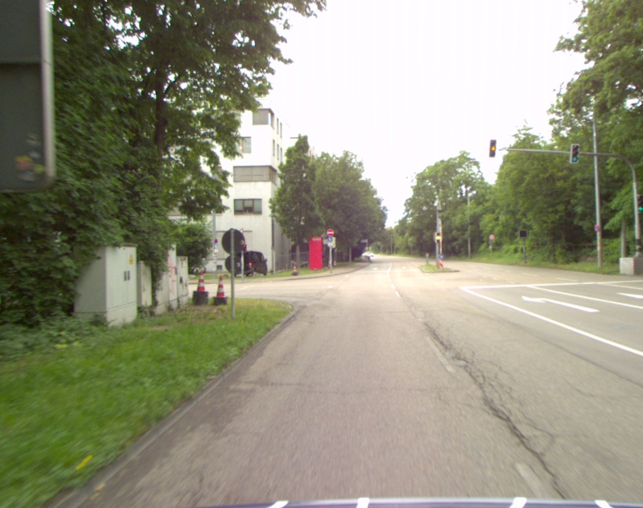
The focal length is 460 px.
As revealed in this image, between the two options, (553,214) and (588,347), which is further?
(553,214)

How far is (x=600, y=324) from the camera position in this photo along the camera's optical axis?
954cm

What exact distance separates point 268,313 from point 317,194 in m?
34.9

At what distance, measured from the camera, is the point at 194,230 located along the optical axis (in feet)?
142

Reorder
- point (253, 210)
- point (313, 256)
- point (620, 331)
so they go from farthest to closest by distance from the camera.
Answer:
1. point (253, 210)
2. point (313, 256)
3. point (620, 331)

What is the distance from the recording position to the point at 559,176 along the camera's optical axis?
34.0m

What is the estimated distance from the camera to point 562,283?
21.2m

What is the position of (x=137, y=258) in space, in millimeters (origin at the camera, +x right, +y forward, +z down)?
(-4175, 11161, 111)

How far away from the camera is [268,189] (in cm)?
5642

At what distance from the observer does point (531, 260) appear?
41635 mm

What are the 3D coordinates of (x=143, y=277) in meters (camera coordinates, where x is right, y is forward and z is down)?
(-4.14, 11.43, 0.58)

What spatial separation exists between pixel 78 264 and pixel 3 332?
5.42 feet

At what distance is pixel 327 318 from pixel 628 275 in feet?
63.4

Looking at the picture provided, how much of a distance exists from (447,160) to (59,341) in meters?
73.8

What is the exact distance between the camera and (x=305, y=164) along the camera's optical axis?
4638 centimetres

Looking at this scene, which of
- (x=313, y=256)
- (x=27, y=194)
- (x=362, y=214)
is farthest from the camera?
(x=362, y=214)

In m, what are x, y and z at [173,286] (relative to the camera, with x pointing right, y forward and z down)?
(-4.16, 13.72, 0.94)

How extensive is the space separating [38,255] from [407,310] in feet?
30.8

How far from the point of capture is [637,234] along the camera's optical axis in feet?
88.9

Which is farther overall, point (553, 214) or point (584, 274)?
point (553, 214)

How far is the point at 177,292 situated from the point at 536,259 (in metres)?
37.0

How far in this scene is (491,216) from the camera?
2395 inches

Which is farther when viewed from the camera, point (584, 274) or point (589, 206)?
point (589, 206)
